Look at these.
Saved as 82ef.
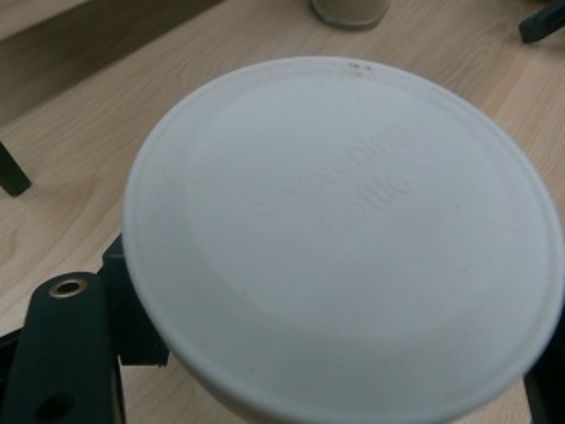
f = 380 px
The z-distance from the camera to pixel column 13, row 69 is 24.5 cm.
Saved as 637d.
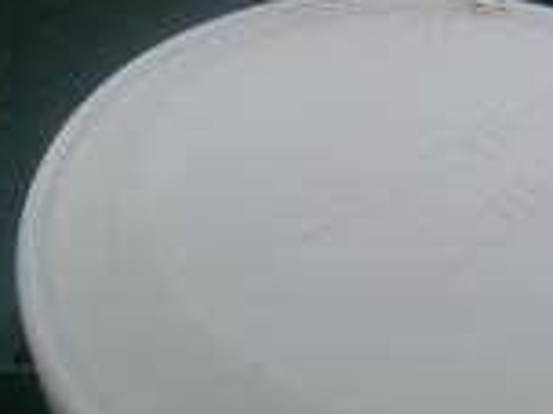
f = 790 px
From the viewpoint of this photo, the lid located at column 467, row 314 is 7.1 cm away.
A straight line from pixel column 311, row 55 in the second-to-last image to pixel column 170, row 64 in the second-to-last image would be 9.9 cm long.
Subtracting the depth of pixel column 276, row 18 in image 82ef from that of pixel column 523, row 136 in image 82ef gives -4.9 cm.
